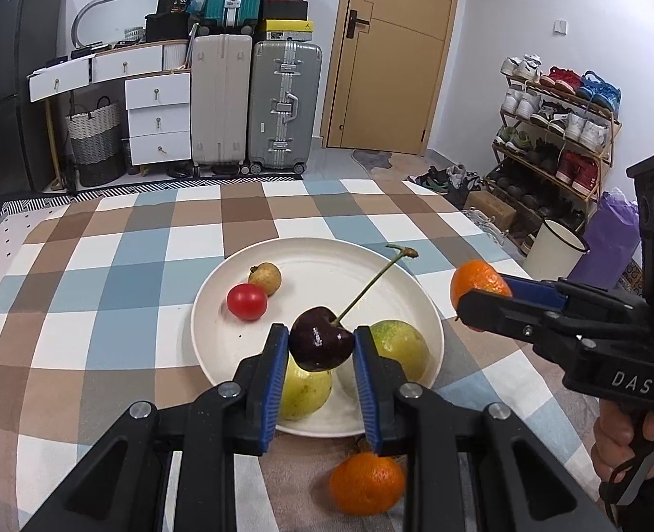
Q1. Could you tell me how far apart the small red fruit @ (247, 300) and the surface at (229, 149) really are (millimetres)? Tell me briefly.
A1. My estimate is 1703 mm.

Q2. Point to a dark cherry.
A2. (321, 346)

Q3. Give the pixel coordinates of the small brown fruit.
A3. (267, 278)

